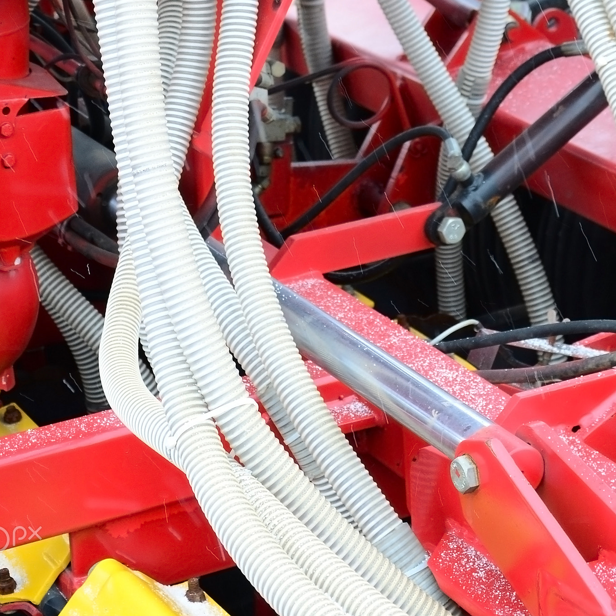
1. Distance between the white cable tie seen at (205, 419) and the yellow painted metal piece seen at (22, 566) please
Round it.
My estimate is 56 centimetres.
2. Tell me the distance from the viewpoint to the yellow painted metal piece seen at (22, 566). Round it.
233 centimetres or so.
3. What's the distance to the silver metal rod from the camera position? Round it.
Its depth is about 211 centimetres.
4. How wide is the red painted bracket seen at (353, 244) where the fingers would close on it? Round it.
7 centimetres wide.
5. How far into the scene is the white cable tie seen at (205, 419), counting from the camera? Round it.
It's about 192 centimetres away.
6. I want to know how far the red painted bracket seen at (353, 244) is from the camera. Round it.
About 268 centimetres from the camera.
